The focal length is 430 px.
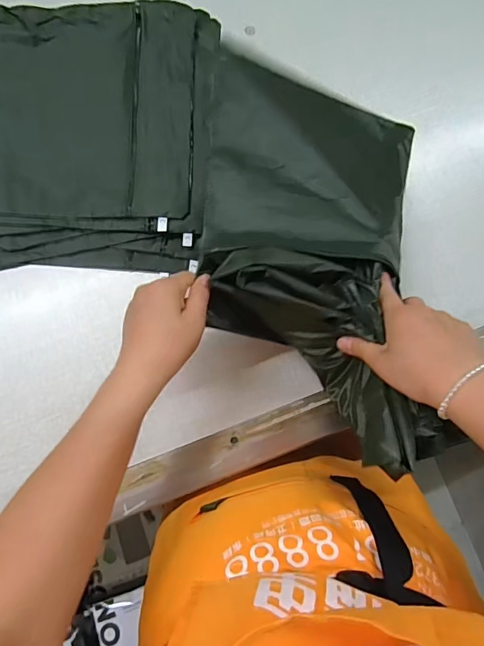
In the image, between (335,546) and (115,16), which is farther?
(115,16)

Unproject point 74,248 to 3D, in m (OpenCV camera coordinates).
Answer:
(-0.198, -0.088, 0.506)

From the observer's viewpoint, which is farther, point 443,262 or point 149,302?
point 443,262

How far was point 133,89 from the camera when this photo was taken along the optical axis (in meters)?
0.52

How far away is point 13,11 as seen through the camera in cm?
52.6

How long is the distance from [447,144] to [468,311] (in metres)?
0.21

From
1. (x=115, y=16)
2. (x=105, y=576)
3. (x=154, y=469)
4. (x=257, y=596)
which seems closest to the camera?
(x=257, y=596)

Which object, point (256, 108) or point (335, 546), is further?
point (256, 108)

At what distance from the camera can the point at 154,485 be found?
476mm

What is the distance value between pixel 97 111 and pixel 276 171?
25.4cm

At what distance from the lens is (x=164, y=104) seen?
0.51 meters

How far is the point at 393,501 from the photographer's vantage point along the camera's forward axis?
44.3 centimetres

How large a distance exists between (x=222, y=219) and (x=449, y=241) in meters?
0.29

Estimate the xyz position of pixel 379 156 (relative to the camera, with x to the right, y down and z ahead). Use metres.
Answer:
(0.153, -0.186, 0.479)

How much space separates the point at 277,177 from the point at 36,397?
0.36 metres

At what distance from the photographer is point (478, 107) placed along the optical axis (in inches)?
21.24

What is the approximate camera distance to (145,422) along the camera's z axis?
473 millimetres

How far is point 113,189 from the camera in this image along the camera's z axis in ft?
1.65

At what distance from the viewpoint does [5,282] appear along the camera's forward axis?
19.82 inches

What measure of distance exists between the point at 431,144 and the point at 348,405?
350 millimetres

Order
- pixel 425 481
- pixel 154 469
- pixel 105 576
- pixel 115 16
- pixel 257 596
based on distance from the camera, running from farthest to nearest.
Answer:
pixel 425 481 > pixel 105 576 > pixel 115 16 > pixel 154 469 > pixel 257 596

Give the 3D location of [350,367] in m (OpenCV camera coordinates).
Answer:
(0.105, 0.043, 0.414)

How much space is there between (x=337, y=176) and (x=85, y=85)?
0.33 m
